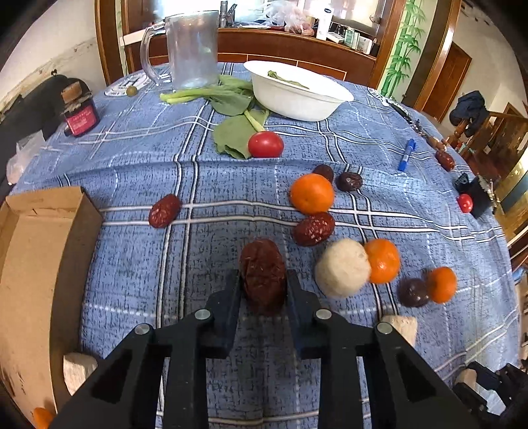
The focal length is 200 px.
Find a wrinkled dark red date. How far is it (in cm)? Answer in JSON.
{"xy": [263, 276], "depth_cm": 10.7}
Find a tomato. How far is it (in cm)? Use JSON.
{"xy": [266, 144], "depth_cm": 17.3}
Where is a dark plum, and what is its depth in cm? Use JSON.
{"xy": [413, 292], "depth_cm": 11.7}
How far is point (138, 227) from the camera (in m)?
0.140
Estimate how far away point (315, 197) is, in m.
0.143
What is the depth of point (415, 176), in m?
0.218
